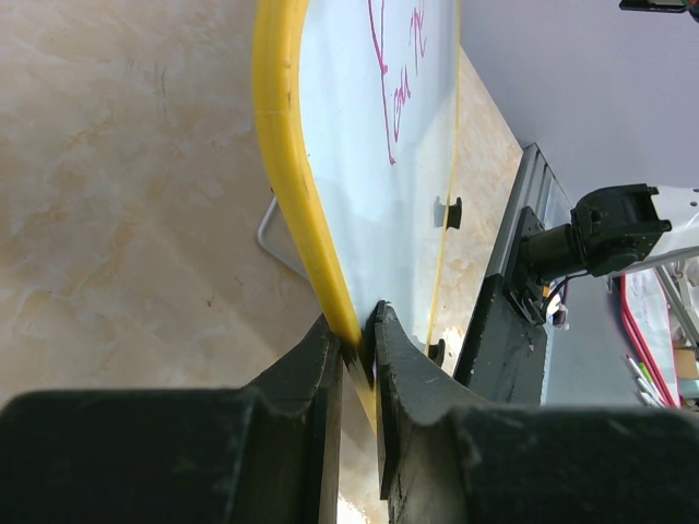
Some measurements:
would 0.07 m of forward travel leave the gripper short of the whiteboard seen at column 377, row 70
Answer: no
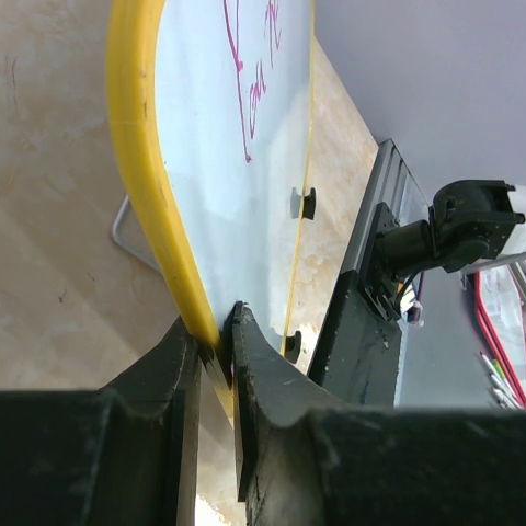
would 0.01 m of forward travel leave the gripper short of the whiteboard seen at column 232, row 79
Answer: yes
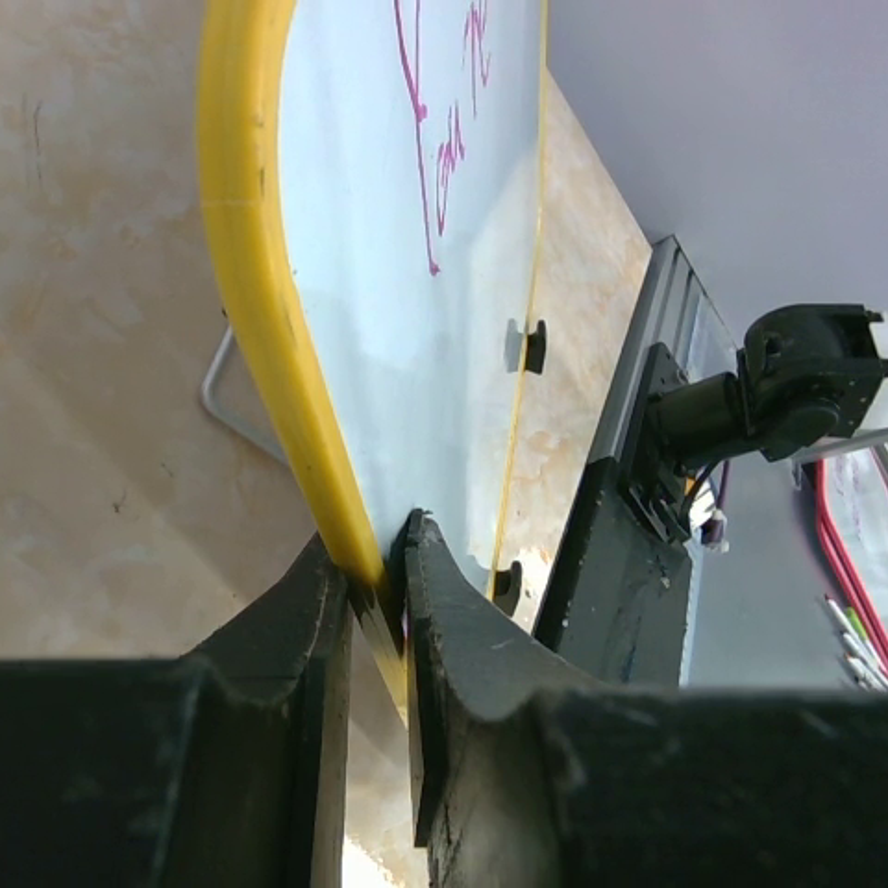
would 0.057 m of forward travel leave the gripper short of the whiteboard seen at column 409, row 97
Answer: no
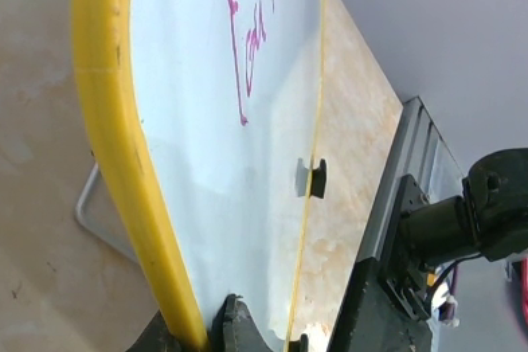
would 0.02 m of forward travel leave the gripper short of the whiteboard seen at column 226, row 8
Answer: yes
